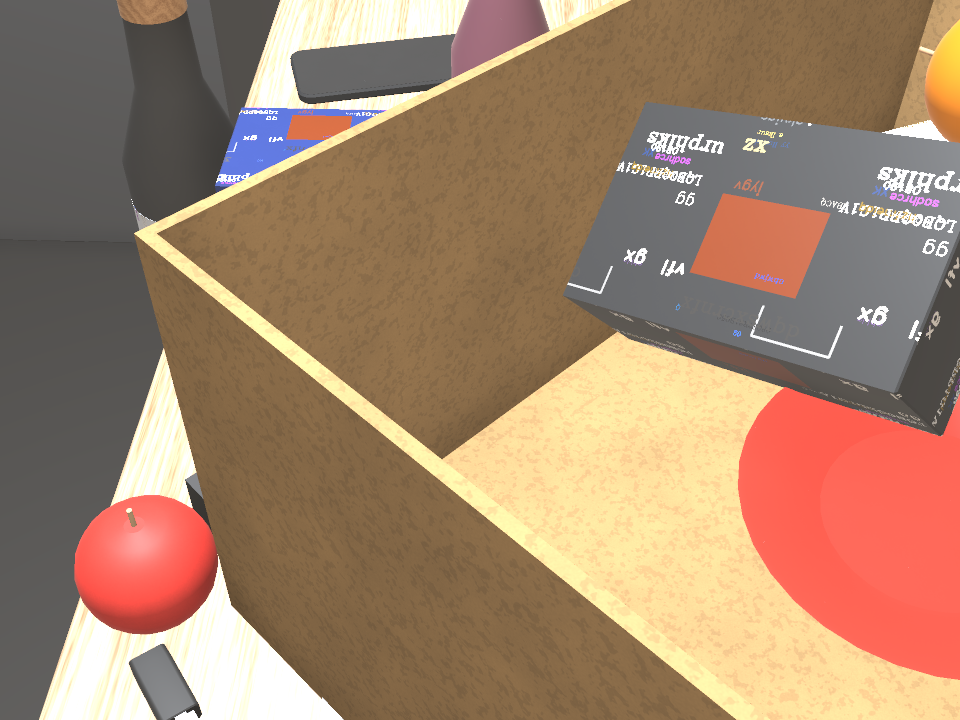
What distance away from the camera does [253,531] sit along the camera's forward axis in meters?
0.434

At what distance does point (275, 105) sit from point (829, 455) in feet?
1.787

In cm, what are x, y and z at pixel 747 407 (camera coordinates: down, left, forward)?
(2.7, -14.9, 61.1)

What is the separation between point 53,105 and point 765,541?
4.699ft

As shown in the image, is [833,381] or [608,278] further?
[608,278]

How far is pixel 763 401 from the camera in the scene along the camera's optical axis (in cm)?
61.4

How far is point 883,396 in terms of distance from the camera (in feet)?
1.291

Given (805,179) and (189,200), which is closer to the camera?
(805,179)

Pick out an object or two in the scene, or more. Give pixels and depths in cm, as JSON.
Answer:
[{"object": "phone", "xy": [372, 69], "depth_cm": 86.7}]

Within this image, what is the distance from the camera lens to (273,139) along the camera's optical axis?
496 millimetres

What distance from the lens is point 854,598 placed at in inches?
15.95

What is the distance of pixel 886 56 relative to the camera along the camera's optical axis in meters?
0.737

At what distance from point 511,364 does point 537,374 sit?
3.1cm

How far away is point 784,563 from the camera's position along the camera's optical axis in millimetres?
411

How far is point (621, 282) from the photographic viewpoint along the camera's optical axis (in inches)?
18.21

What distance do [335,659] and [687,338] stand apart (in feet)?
0.634

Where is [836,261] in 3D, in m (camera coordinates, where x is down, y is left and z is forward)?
(-0.037, -0.133, 0.407)

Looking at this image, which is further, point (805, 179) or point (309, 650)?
point (309, 650)
